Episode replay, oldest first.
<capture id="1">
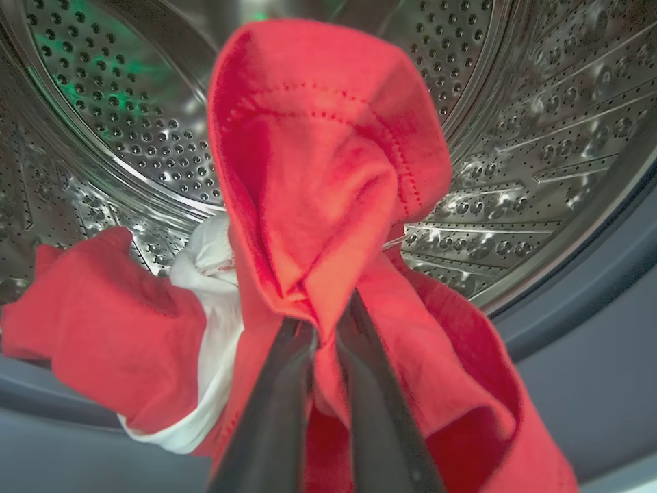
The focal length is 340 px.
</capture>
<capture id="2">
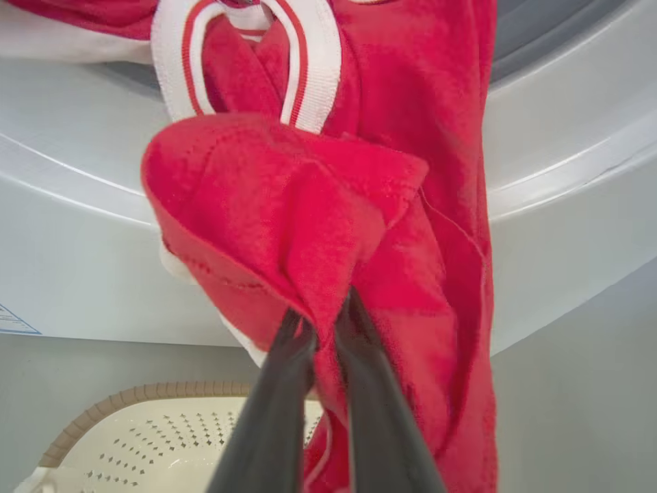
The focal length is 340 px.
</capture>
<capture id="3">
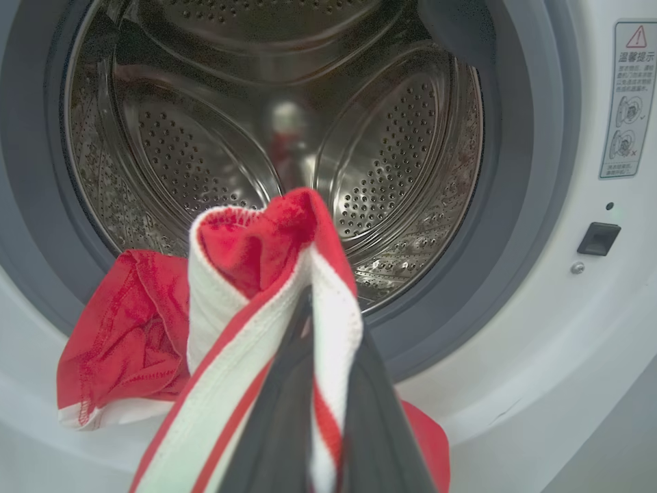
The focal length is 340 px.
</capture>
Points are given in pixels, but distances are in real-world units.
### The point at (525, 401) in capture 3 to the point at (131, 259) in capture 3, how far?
12.6 inches

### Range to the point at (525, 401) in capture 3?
10.4 inches

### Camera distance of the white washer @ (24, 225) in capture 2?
7.9 inches

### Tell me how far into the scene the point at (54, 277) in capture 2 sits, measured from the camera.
10.2 inches

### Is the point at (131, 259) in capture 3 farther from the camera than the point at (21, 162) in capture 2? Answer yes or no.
yes

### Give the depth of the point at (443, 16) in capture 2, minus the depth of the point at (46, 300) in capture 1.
-0.8 inches

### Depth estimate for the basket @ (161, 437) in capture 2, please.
12.4 inches

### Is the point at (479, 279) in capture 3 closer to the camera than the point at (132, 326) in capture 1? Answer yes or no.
no

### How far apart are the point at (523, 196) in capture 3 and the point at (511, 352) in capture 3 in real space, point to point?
5.1 inches

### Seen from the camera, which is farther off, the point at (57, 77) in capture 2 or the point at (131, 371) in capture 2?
the point at (131, 371) in capture 2

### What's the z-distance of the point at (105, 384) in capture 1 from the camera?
5.7 inches

